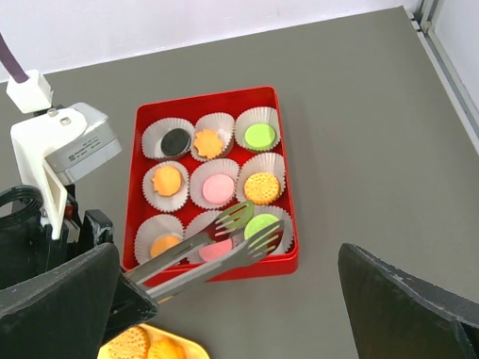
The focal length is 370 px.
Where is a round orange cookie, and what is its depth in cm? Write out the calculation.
Pixel: (262, 187)
Endpoints: (244, 188), (279, 188)
Size in pixels = 279 − 244 = 35 px
Real size ≈ 4.6 cm
Distance = focal length × real size / size in pixels = 370 × 4.6 / 35 = 48.6 cm
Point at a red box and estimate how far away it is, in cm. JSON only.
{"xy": [233, 103], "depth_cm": 53.6}
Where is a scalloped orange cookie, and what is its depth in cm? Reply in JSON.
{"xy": [128, 349], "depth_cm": 41.9}
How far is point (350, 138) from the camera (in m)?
0.52
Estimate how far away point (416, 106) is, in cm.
52.6
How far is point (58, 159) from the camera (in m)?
0.20
